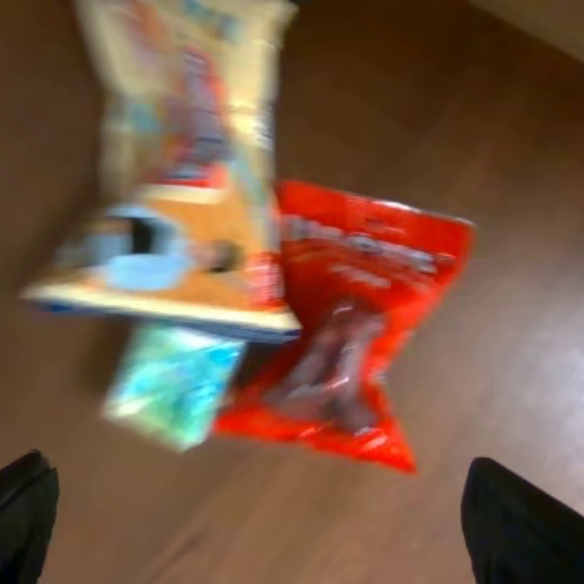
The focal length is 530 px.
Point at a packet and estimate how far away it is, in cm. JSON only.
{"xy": [176, 372], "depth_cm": 29.1}
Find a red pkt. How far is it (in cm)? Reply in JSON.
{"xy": [375, 253], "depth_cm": 31.5}
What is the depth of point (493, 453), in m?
0.324
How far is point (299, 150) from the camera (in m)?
0.341
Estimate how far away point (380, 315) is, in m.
0.291
